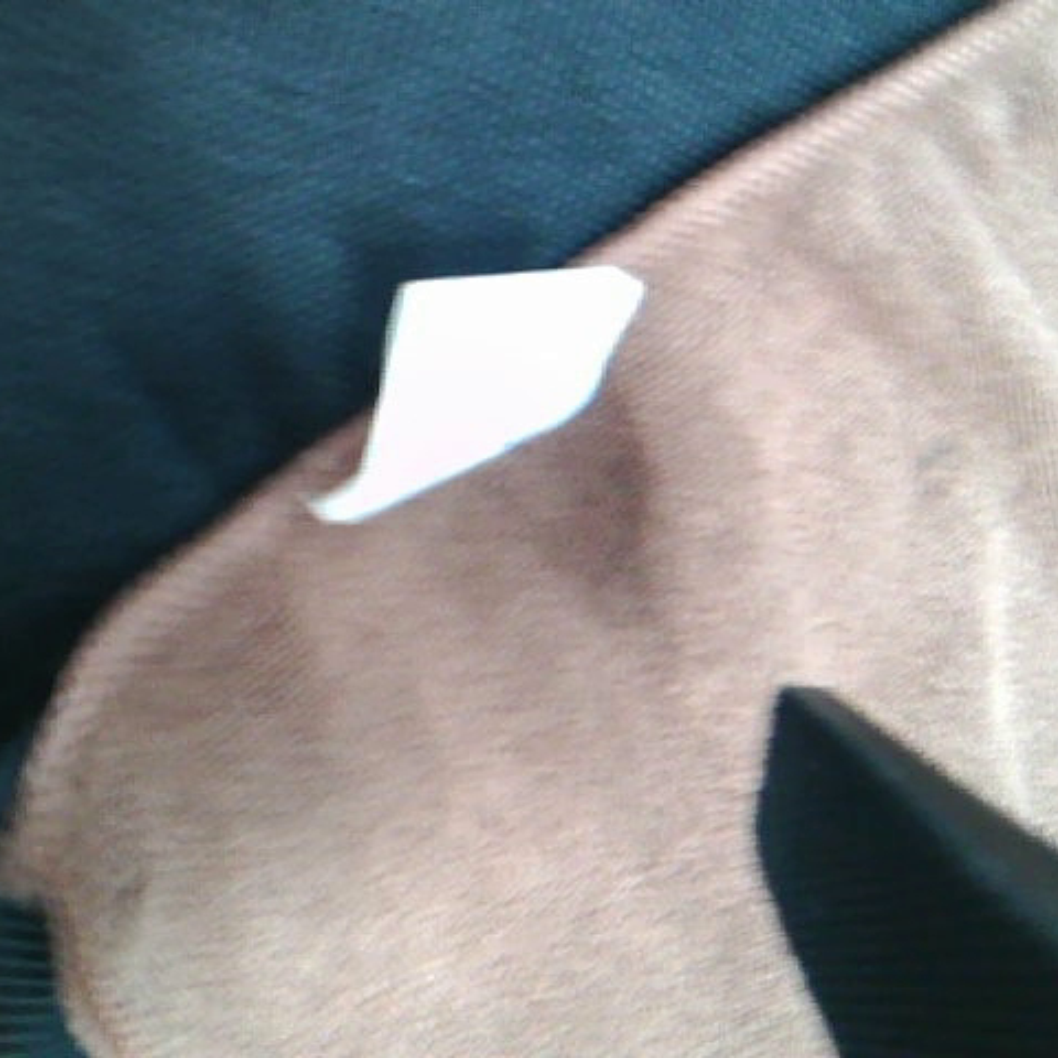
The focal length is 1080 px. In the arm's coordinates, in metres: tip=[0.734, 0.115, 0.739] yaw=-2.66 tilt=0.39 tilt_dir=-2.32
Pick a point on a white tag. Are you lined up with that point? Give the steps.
White tag: at (490, 375)
Spot straight below the gripper: (378, 703)
Gap right in the picture ≈ 0.009 m
Gap up in the picture ≈ 0.043 m
Picture right, in the arm's axes = (cos(yaw), sin(yaw)) = (cos(-2.66), sin(-2.66)) = (-0.886, -0.463)
Picture up, in the arm's axes = (-sin(yaw), cos(yaw)) = (0.463, -0.886)
Move = gap right · picture right + gap up · picture up = 0.009 · (-0.886, -0.463) + 0.043 · (0.463, -0.886) = (0.012, -0.042) m
New position = tip + move = (0.734, 0.115) + (0.012, -0.042) = (0.746, 0.073) m
Length of the move = √(0.012² + (-0.042)²) = 0.044 m
Lined up (within 0.02 m)? 0.044 ≥ 0.02, so no
